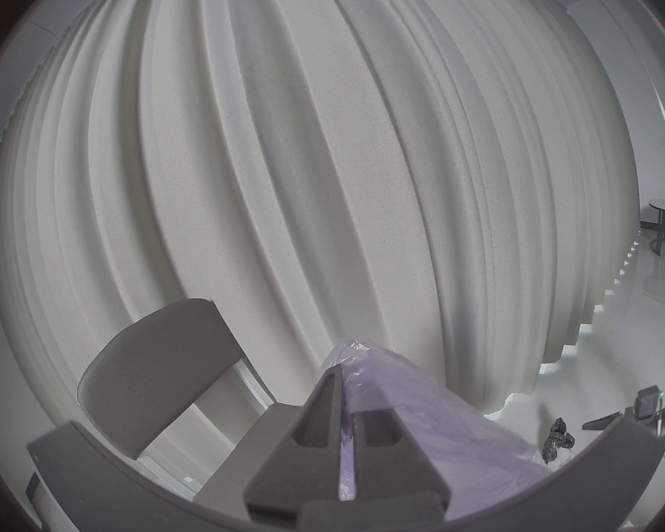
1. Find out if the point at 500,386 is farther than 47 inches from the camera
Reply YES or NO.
NO
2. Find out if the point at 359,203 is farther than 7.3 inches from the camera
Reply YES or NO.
YES
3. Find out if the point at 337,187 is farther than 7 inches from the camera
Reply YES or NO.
YES
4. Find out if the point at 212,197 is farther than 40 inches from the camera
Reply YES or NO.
NO
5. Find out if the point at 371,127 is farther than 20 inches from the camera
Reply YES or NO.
NO
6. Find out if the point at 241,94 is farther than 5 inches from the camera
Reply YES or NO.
YES
